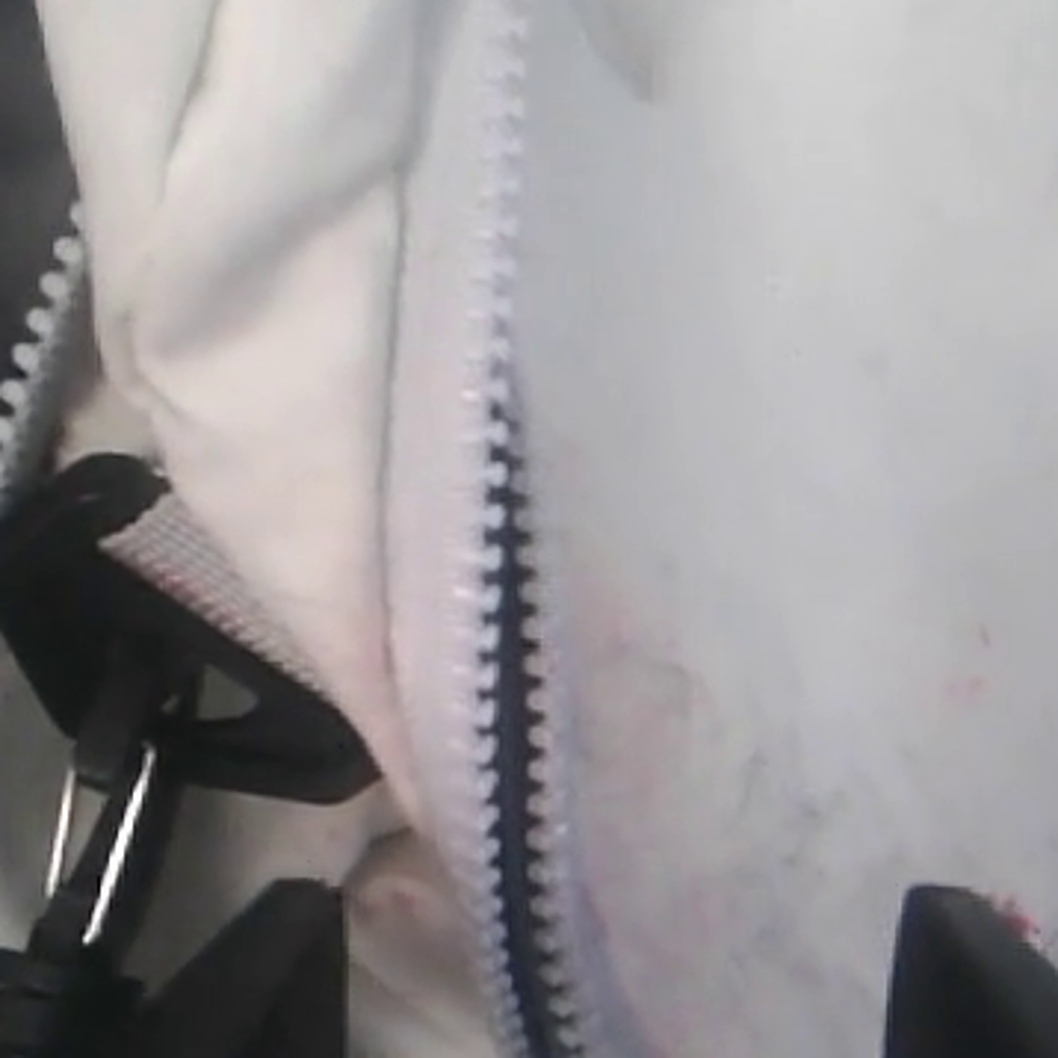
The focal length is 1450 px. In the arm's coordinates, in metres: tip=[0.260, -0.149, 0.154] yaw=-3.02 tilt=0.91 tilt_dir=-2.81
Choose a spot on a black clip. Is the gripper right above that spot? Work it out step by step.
Black clip: at (181, 639)
Spot straight below the gripper: (497, 919)
Gap right in the image ≈ -0.010 m
Gap up in the image ≈ 0.022 m
Image right, in the arm's axes = (cos(yaw), sin(yaw)) = (cos(-3.02), sin(-3.02)) = (-0.993, -0.121)
Image up, in the arm's axes = (-sin(yaw), cos(yaw)) = (0.121, -0.993)
Move = gap right * image right + gap up * image up = -0.010 * (-0.993, -0.121) + 0.022 * (0.121, -0.993) = (0.013, -0.021) m
New position = tip + move = (0.260, -0.149) + (0.013, -0.021) = (0.273, -0.170) m
Distance to move = sqrt(0.013^2 + (-0.021)^2) = 0.025 m
Lined up (within 0.02 m)? 0.025 >= 0.02, so no
